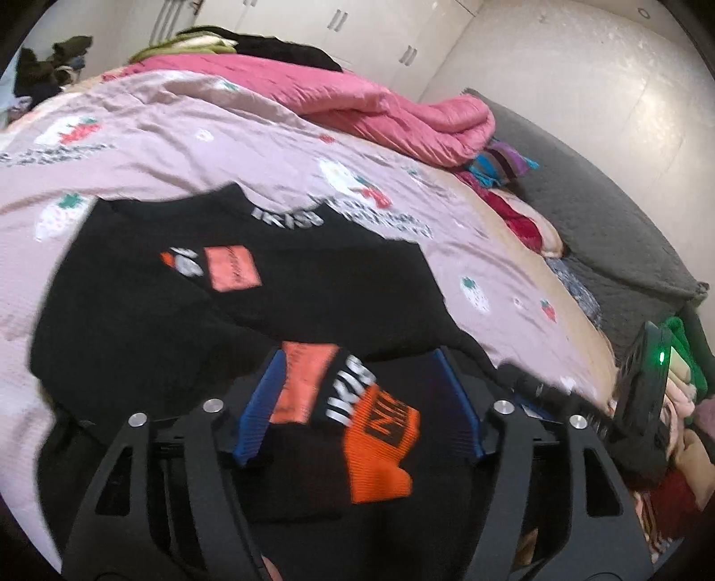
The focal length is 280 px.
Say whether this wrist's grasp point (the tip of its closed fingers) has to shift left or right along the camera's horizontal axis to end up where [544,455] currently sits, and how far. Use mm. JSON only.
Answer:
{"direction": "right", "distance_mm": 60}

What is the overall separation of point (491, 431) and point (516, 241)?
1.063 meters

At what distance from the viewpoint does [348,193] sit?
0.461m

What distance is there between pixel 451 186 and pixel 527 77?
1597 mm

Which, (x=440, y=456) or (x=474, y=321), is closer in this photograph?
(x=440, y=456)

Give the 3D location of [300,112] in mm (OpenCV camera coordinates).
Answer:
(-165, -501, 677)

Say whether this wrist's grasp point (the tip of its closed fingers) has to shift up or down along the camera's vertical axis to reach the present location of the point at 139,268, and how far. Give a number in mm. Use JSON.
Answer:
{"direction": "up", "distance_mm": 46}

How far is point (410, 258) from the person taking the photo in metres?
0.361

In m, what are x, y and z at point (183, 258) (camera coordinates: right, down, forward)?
(-0.143, -0.021, 0.195)

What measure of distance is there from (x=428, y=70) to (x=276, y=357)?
314.0 cm

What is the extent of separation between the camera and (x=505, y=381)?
158 mm

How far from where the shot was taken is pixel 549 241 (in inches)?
40.36

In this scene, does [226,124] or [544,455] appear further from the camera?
[226,124]

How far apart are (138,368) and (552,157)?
1.833m

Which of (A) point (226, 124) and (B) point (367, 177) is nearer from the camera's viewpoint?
(A) point (226, 124)

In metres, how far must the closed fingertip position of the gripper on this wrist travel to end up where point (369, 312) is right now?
0.138

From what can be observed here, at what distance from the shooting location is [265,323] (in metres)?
0.198

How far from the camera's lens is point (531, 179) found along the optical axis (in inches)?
50.37

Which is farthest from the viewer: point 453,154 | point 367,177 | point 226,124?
point 453,154

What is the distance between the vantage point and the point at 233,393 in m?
0.083

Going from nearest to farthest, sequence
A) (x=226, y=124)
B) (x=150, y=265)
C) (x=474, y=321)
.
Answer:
(x=150, y=265) < (x=474, y=321) < (x=226, y=124)

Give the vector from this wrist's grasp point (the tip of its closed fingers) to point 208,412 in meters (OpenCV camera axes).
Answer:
(-0.045, 0.004, -0.062)

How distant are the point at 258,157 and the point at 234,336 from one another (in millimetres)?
352

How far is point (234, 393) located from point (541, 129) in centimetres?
203.5

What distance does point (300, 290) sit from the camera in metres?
0.246

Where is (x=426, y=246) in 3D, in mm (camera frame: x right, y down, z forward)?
(116, -65, 450)

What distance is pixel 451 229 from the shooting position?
0.571m
